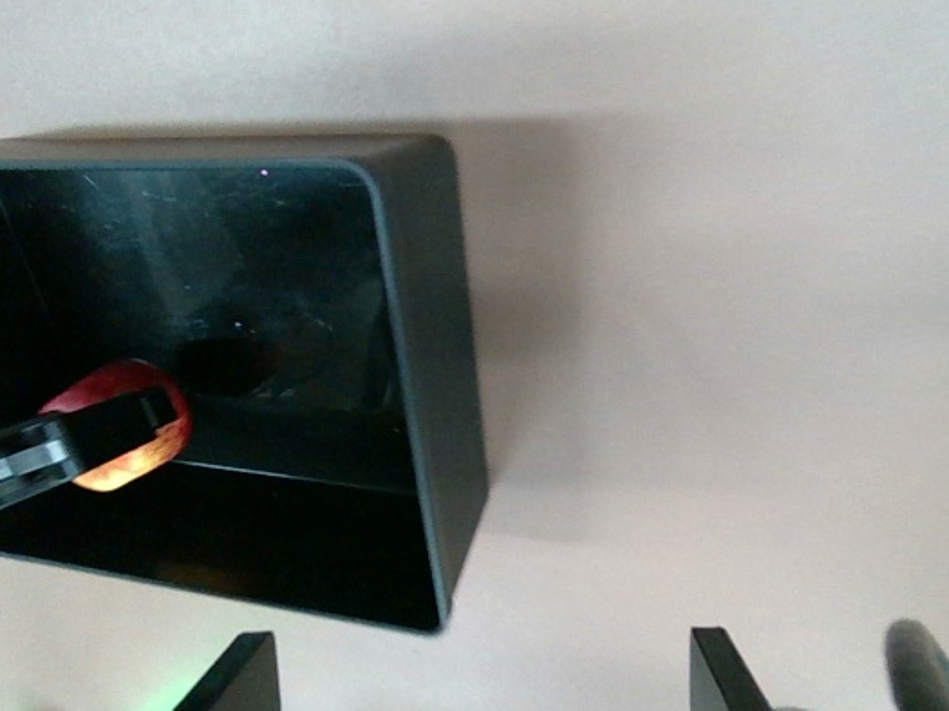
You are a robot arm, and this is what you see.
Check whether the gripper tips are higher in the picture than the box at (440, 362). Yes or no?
No.
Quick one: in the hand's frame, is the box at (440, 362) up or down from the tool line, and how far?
It's 5.0 cm up in the gripper's frame.
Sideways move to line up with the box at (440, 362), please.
Roughly 3.0 cm to the left.
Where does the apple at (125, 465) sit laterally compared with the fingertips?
Estimate: 21.9 cm to the left.
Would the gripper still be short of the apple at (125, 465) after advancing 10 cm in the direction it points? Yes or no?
Yes
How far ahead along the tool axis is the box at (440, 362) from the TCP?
Roughly 17.2 cm ahead of the tips.
